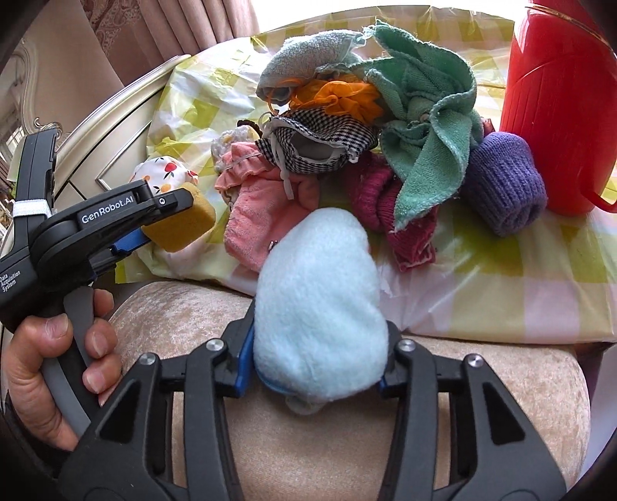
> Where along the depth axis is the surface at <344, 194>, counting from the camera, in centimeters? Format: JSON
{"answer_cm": 20.2}
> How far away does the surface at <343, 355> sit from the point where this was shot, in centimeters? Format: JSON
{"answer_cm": 7.3}
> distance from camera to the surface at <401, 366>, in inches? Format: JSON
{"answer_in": 2.9}
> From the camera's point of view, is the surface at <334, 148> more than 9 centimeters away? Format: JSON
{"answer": true}
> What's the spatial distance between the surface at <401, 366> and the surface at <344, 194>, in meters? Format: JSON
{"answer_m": 0.155}
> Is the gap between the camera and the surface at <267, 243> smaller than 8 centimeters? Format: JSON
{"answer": false}
